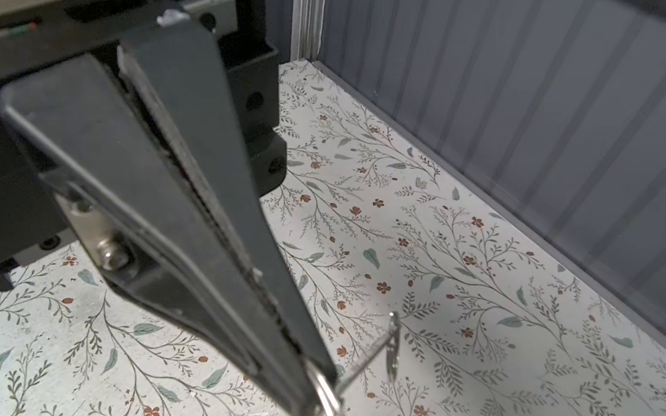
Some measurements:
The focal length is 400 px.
Input: Which one is deeper in the image, the surface at (366, 406) or the surface at (149, 241)?
Output: I'd go with the surface at (366, 406).
Input: How far does the surface at (563, 145) lie from the point of view of this shot in inches? No need to be exact.
Output: Around 22 inches.
Input: Estimate depth: the surface at (580, 94). In inches, please. No need to be exact.
Output: It's about 21 inches away.
Input: How far into the scene is the surface at (485, 335), counting from the camera in inches? No need to be exact.
Output: Roughly 19 inches from the viewpoint.
Input: What's the camera's distance to the surface at (665, 112) in inches? No need to be exact.
Output: The surface at (665, 112) sits about 18 inches away.
